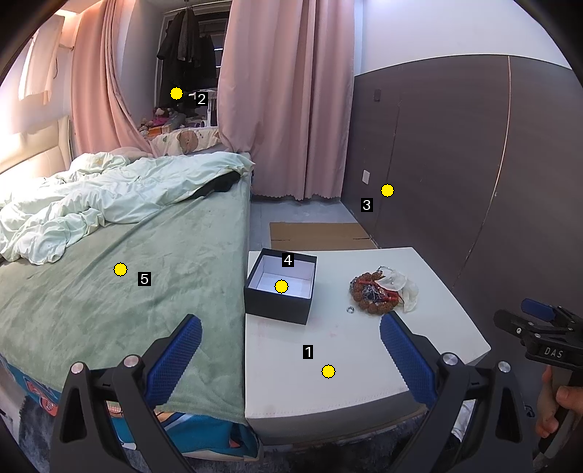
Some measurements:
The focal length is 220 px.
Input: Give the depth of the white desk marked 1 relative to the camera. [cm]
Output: 28.6
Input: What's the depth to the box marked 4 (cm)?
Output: 43.4
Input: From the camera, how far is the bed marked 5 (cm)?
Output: 41.9
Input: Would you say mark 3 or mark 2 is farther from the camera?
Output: mark 2
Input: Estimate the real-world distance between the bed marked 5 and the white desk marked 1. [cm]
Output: 49.5
